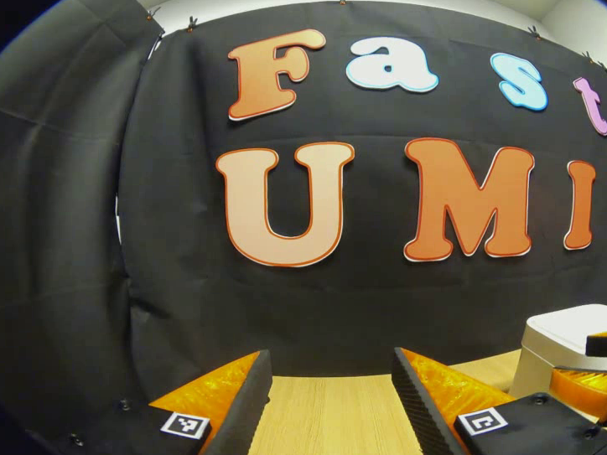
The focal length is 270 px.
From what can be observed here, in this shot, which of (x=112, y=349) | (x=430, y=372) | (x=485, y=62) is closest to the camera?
(x=430, y=372)

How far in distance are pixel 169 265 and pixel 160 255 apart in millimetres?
34

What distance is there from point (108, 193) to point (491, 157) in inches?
35.58

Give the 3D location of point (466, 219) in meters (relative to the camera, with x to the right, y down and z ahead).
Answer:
(0.377, -0.026, 0.541)

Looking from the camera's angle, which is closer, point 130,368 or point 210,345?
point 130,368

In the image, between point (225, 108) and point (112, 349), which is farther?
point (225, 108)

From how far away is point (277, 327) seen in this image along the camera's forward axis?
623 mm

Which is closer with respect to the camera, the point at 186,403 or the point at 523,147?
the point at 186,403

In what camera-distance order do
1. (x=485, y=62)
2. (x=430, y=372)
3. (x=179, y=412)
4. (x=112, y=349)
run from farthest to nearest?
(x=485, y=62) → (x=112, y=349) → (x=430, y=372) → (x=179, y=412)

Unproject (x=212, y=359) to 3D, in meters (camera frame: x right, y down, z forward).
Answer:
(-0.256, 0.400, 0.621)

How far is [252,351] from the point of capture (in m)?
0.63

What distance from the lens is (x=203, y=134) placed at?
0.65m

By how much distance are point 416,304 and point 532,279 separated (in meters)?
0.37

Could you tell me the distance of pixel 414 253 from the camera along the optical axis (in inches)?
22.25

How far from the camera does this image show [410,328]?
0.58 metres

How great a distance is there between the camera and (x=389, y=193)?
56.5 centimetres

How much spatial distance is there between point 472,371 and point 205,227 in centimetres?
84.8

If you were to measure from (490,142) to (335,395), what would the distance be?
2.716 ft

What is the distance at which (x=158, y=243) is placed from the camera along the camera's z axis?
568 mm

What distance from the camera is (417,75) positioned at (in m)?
0.54

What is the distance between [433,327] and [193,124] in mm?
875

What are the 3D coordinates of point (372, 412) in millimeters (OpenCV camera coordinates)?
(149, 482, 462)

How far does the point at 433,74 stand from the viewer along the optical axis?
53.8 centimetres
